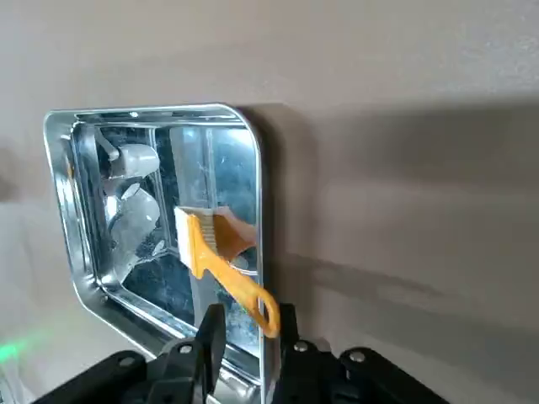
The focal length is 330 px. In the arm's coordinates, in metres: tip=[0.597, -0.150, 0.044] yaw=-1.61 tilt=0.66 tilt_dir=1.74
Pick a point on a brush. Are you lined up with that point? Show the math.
Brush: at (197, 244)
Going straight down, the gripper lands at: (303, 281)
Offset right in the image ≈ -0.053 m
Offset up in the image ≈ 0.021 m
Image right, in the arm's axes = (cos(yaw), sin(yaw)) = (cos(-1.61), sin(-1.61)) = (-0.039, -0.999)
Image up, in the arm's axes = (-sin(yaw), cos(yaw)) = (0.999, -0.039)
Move = offset right · image right + offset up · image up = -0.053 · (-0.039, -0.999) + 0.021 · (0.999, -0.039) = (0.023, 0.052) m
New position = tip + move = (0.597, -0.150) + (0.023, 0.052) = (0.620, -0.098) m
Length of the move = √(0.023² + 0.052²) = 0.057 m
Lined up (within 0.02 m)? 0.057 ≥ 0.02, so no
